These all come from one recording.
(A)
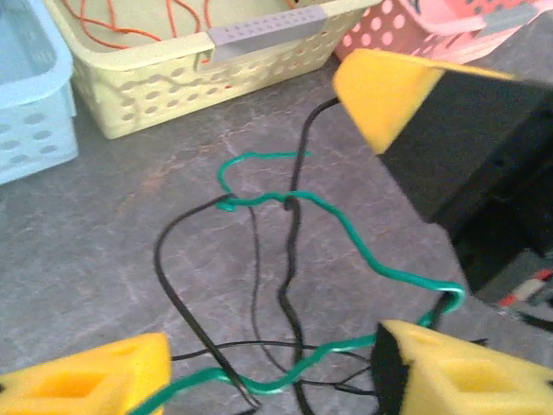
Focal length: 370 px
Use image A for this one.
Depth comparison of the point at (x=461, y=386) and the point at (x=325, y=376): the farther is the point at (x=325, y=376).
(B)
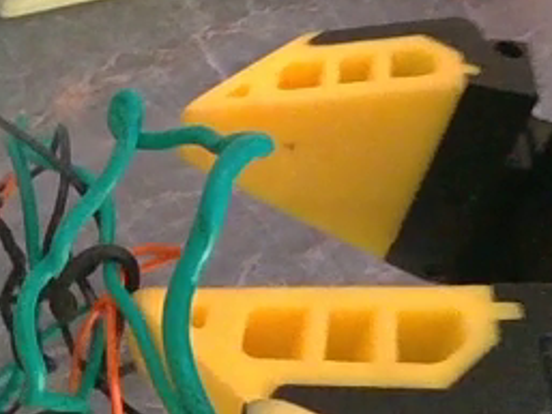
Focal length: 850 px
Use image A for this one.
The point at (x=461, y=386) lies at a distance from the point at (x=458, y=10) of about 45.5 cm.
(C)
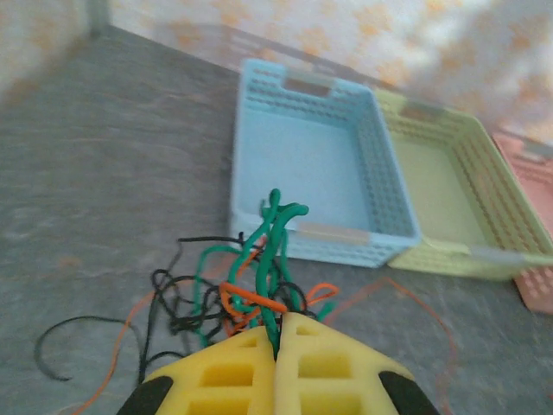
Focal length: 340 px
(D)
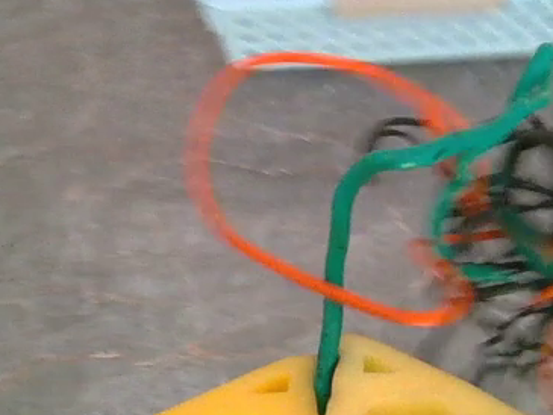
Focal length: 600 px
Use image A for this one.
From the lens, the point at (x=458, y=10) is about 41.3 cm away.
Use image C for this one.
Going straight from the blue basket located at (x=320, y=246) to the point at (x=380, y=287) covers 10.8 cm.
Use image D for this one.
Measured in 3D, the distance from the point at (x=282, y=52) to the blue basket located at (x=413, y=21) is 7.3 cm.
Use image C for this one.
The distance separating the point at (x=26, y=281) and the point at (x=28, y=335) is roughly 5.2 cm.
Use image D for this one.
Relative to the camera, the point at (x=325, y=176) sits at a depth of 32.4 cm.
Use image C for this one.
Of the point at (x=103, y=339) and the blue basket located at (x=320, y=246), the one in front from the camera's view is the point at (x=103, y=339).
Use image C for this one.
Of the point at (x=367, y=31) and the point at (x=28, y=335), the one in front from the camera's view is the point at (x=28, y=335).
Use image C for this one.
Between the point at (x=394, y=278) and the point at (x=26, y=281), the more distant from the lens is the point at (x=394, y=278).
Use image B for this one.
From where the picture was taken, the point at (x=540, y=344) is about 12.6 cm away.
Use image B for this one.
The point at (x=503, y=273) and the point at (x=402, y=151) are 3.6 cm apart.
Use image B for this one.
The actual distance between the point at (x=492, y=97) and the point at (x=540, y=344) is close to 6.3 cm.
